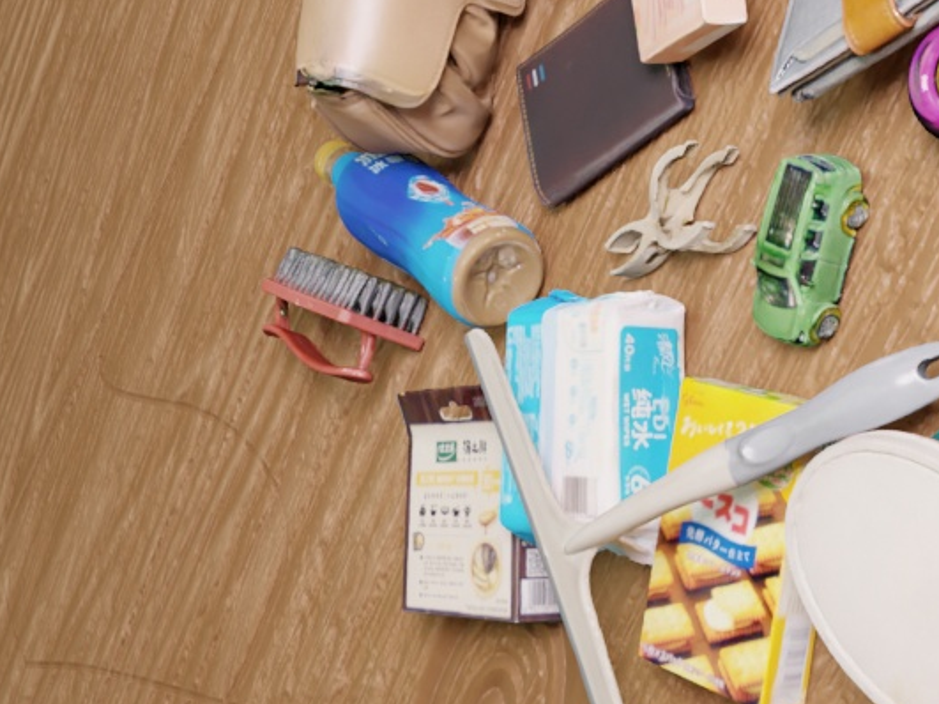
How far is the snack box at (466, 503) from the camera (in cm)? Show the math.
Edges: (477, 386), (481, 620)
True size ≈ 13.0 cm
Size in the image = √((481 − 477)² + (620 − 386)²) = 234 px
Focal length ≈ 1620 px
Distance from the camera = focal length × true size ÷ size in the image = 1620 × 13.0 ÷ 234 = 90.0 cm
